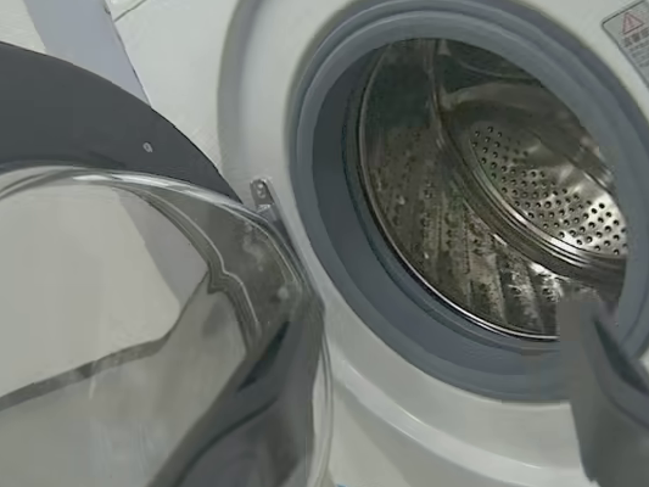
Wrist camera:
Of the two, point (132, 32) and the drum located at (498, 191), the one nearest the camera is point (132, 32).
From the viewpoint of this photo, point (369, 194) is 55.5 cm away.
Out of point (633, 157) and point (348, 452), closest to the camera is point (633, 157).
